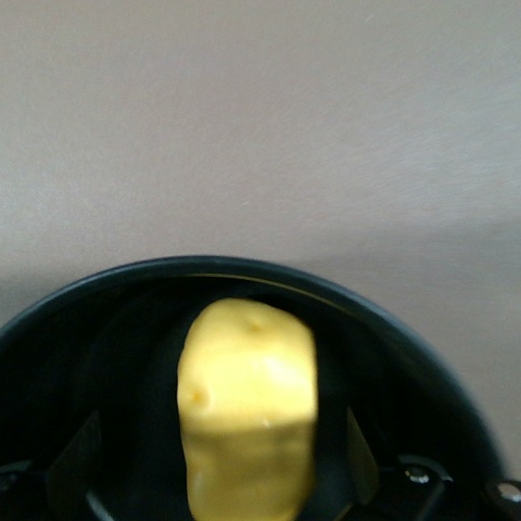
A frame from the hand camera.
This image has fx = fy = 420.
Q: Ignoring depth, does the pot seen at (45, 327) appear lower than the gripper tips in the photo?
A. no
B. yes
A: A
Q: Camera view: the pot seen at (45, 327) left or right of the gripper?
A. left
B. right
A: A
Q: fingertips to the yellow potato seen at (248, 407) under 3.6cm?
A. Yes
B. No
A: A
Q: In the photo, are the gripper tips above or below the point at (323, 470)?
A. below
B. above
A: B
